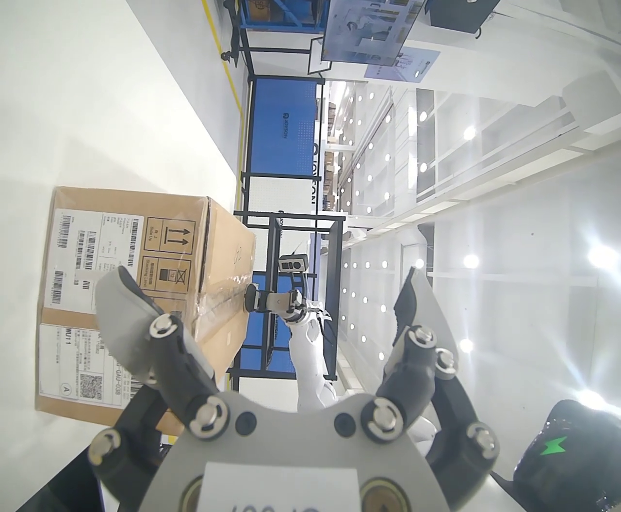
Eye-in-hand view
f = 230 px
Operator: Estimate the camera's range to the point at (521,38). Measure in m. Round it.
Robot: 2.7
Operator: Range to the point at (413,245)? Measure in m. Round it.
Robot: 5.2
Operator: how far is the point at (263,136) from the point at (413,245) in real life
Measure in m. Round it.
Robot: 4.0
